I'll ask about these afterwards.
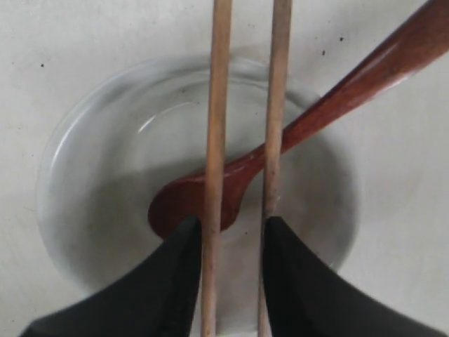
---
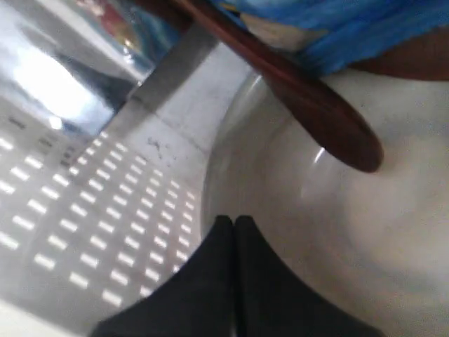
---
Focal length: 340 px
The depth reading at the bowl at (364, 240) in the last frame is 179mm.
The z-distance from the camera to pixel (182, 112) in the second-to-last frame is 172mm.
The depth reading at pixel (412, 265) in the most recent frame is 173mm.
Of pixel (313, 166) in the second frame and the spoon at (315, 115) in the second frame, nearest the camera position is the spoon at (315, 115) in the second frame.
